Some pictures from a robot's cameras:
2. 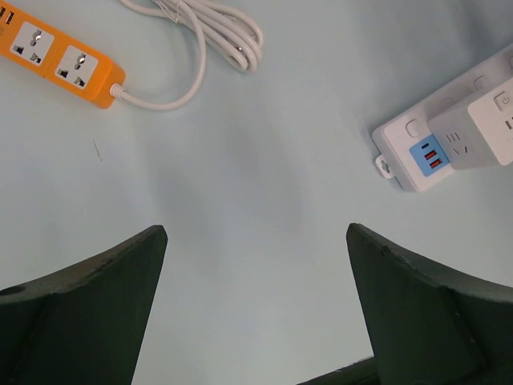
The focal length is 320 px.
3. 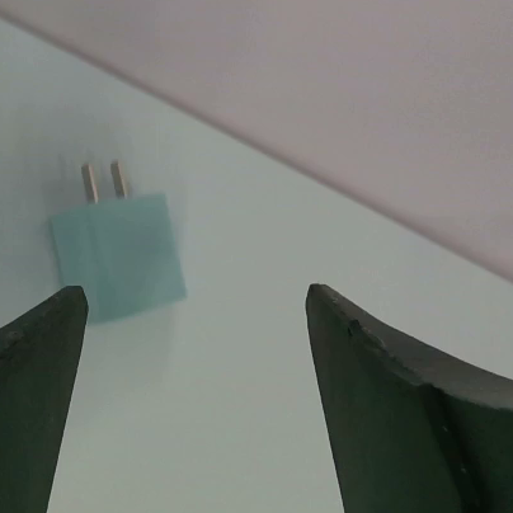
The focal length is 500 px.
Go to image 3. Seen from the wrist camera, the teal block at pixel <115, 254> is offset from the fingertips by 27 mm left.
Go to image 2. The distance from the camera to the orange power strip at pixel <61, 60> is 310 mm.
